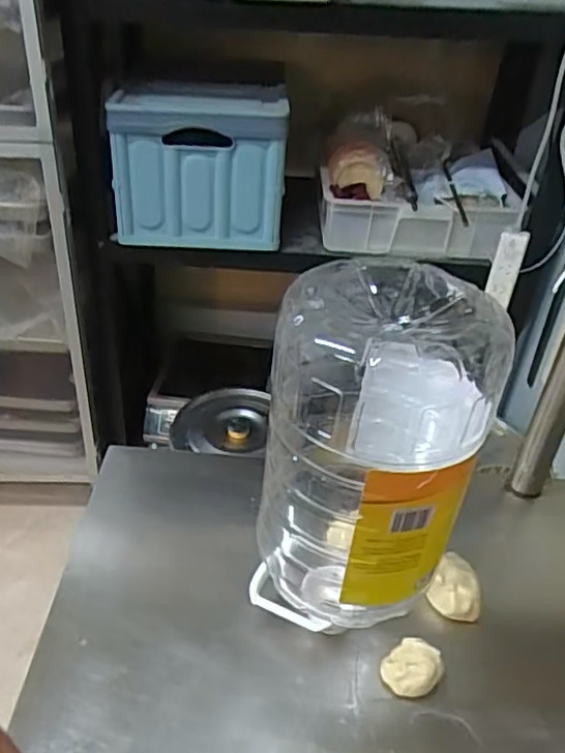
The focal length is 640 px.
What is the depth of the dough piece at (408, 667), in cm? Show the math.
Endpoints: (379, 668), (444, 667)
Actual size ≈ 5.8 cm
Size in the image = √((444 − 379)² + (668 − 667)²) = 65 px
Distance from the camera = focal length × actual size / size in the image = 640 × 5.8 / 65 = 57.1 cm
